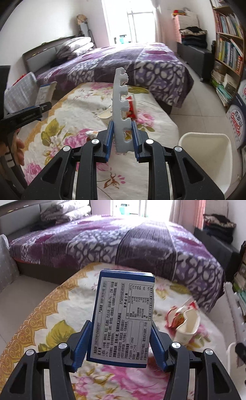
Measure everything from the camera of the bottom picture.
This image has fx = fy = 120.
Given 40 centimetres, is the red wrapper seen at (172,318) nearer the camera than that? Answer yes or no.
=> yes
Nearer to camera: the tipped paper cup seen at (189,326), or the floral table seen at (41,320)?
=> tipped paper cup
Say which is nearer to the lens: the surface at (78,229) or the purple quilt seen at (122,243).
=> purple quilt seen at (122,243)
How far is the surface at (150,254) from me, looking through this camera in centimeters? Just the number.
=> 46.6
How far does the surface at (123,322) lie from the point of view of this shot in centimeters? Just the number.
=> 10.5
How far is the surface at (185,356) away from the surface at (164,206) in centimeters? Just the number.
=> 261.1
